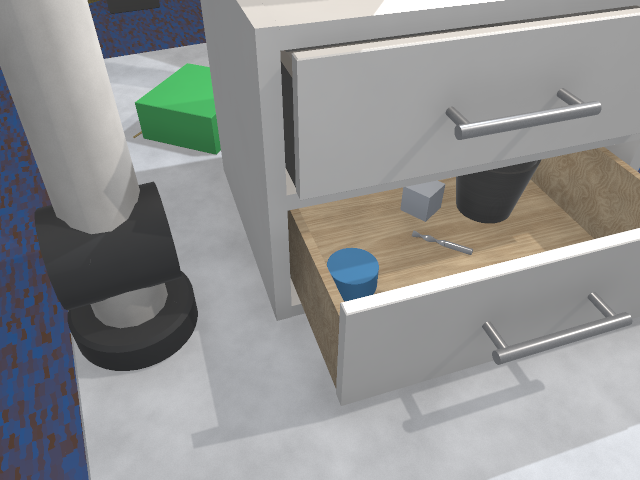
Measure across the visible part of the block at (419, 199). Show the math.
Actual size ≈ 4.6 cm
Opposite edges: (402, 196), (441, 203)
Size in the image = √((441 - 402)² + (203 - 196)²) = 40 px
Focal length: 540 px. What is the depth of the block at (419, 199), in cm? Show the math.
Depth = focal length × actual size / size in the image = 540 × 4.6 / 40 = 62.1 cm
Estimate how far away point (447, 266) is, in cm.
55.7
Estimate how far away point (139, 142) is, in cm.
76.8
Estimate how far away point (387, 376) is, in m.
0.43
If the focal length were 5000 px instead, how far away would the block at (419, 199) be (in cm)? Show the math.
Depth = focal length × actual size / size in the image = 5000 × 4.6 / 40 = 575.0 cm
